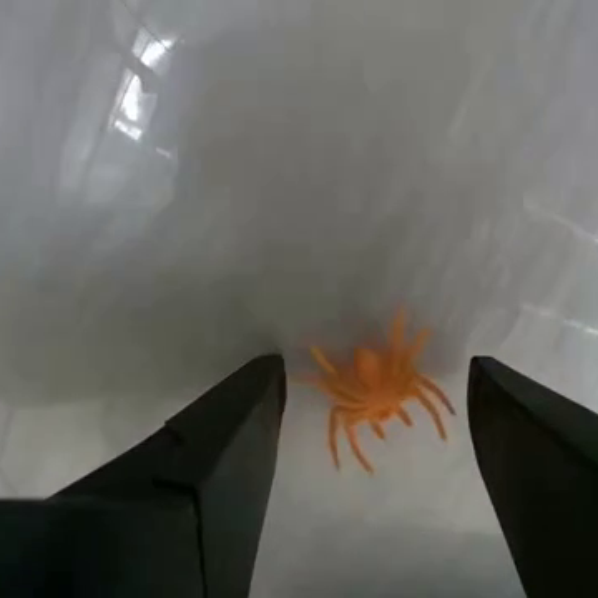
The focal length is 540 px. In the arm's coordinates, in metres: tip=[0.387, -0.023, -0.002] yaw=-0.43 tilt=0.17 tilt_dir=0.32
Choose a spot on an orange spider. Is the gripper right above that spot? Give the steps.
Orange spider: pixel (367, 389)
Going straight down, the gripper lands at: (386, 387)
Offset right in the image ≈ -0.004 m
Offset up in the image ≈ 0.000 m
Image right, in the arm's axes = (cos(yaw), sin(yaw)) = (cos(-0.43), sin(-0.43)) = (0.909, -0.417)
Image up, in the arm's axes = (-sin(yaw), cos(yaw)) = (0.417, 0.909)
Move = offset right × image right + offset up × image up = -0.004 × (0.909, -0.417) + 0.000 × (0.417, 0.909) = (-0.004, 0.002) m
Target = tip + move = (0.387, -0.023) + (-0.004, 0.002) = (0.383, -0.021) m
Length of the move = √((-0.004)² + 0.002²) = 0.004 m
Lined up (within 0.02 m)? 0.004 < 0.02, so yes
